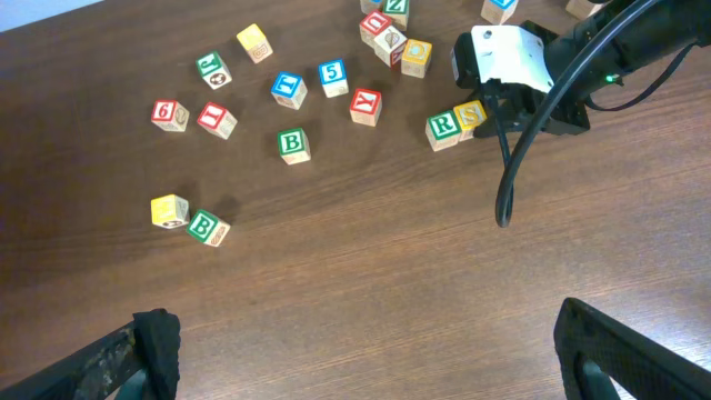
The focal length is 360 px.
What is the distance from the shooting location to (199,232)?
405 mm

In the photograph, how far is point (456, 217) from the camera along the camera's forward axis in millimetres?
403

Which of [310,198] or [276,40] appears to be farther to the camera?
[276,40]

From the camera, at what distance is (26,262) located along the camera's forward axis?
45.9 cm

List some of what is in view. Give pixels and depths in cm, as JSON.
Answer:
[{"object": "yellow cube", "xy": [168, 209], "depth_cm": 41.7}]

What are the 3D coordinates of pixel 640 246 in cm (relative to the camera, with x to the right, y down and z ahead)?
(29.5, 4.7, 37.1)

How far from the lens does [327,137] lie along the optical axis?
45.0 centimetres

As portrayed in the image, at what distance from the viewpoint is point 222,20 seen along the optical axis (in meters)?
0.521

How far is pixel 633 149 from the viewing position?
15.62 inches

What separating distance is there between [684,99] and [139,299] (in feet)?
2.202

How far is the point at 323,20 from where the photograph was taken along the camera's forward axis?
49.7cm

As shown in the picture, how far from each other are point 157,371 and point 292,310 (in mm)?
321

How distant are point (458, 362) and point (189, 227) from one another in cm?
32.5

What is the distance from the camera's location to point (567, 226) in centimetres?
38.5

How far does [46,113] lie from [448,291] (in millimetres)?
607

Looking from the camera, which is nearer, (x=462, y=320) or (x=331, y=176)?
(x=462, y=320)

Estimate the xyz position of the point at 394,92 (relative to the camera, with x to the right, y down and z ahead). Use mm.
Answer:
(49, -136, 453)
